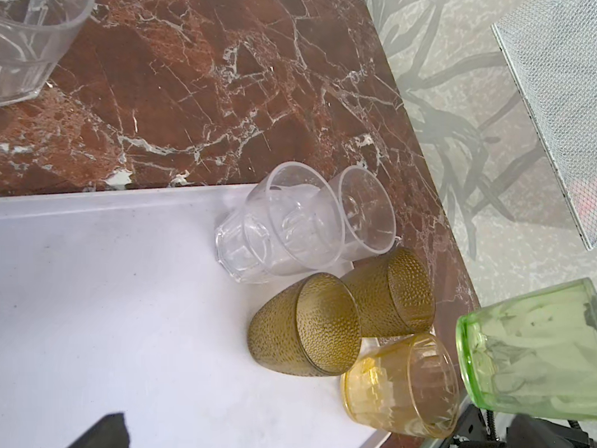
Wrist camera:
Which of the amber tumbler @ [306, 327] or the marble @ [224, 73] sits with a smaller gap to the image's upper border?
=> The marble
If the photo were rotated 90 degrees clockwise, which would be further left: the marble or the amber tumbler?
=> The amber tumbler
